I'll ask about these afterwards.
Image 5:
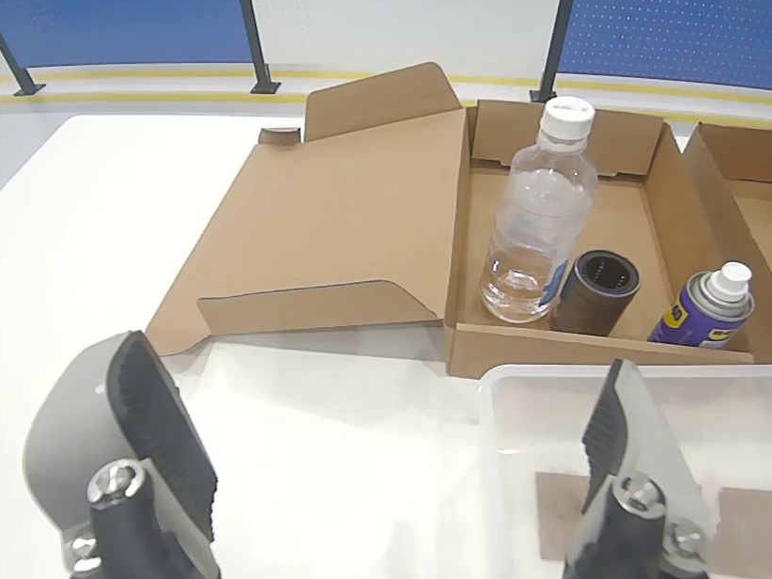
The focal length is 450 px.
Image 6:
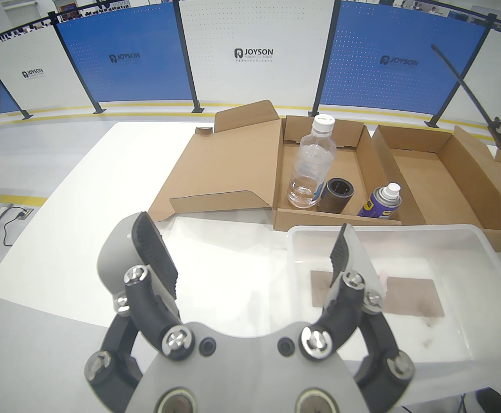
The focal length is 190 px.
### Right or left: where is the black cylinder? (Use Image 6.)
Right.

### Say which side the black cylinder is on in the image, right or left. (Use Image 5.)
Right.

